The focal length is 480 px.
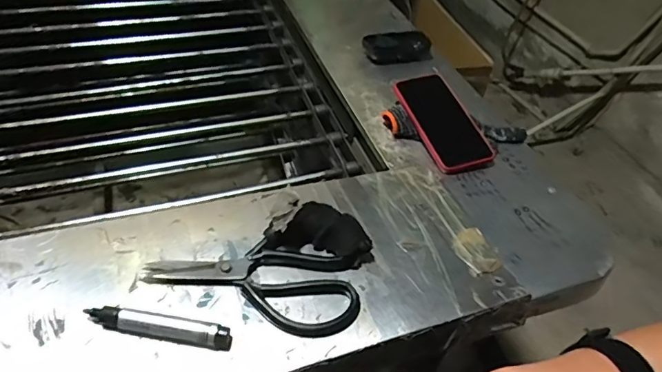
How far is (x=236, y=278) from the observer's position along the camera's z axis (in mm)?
442

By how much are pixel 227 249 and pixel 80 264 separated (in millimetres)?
135

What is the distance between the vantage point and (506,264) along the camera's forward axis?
511 millimetres

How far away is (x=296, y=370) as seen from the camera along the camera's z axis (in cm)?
40.2

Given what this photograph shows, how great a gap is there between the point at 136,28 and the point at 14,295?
1.916 feet

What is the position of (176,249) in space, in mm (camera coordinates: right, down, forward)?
(-151, 62, 471)

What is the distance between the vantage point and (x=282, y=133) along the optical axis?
1027 millimetres

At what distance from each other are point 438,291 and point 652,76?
1471mm

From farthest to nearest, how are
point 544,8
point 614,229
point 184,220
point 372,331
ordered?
point 544,8, point 614,229, point 184,220, point 372,331

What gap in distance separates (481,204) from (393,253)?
0.14 m

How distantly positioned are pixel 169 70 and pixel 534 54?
130.5cm

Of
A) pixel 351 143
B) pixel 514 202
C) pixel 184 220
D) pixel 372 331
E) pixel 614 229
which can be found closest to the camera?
pixel 372 331

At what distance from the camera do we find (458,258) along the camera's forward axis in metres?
0.50

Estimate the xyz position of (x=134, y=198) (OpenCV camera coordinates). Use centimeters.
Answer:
(-56.9, 3.5, 138.7)

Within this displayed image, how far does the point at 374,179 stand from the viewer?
0.57m

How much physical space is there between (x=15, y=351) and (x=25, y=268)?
0.270 ft

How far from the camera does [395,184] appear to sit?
0.57 meters

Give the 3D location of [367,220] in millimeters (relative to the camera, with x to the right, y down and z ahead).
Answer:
(40, 37, 523)

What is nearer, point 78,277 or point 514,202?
point 78,277

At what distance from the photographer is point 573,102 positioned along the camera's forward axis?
173.4 centimetres

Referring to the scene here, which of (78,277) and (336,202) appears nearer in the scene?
(78,277)

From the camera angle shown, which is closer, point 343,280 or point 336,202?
point 343,280

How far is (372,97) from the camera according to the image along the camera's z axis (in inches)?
27.15
